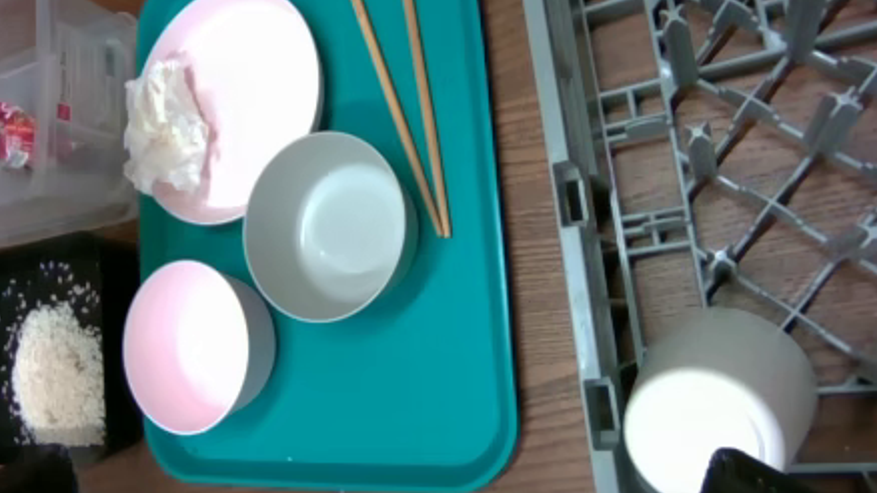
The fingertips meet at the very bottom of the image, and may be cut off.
Robot self-check: advance 4.9 cm in gripper direction; still short of the small white cup @ (719,411)? yes
Do we move right or left to line up with the small white cup @ (719,411)? right
